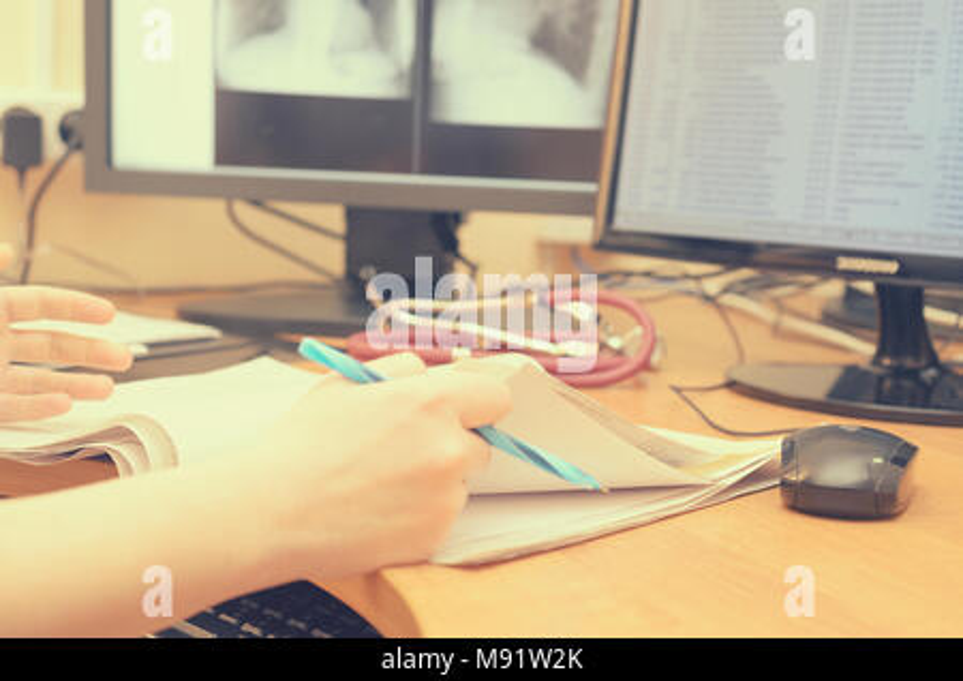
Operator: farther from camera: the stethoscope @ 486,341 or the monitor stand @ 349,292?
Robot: the monitor stand
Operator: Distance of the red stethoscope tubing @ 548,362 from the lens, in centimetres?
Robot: 106 cm
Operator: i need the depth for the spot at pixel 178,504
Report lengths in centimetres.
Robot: 71 cm
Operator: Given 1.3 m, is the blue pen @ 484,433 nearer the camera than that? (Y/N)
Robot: Y
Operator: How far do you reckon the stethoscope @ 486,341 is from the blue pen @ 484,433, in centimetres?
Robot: 33 cm
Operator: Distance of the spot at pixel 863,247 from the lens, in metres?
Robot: 1.02 m
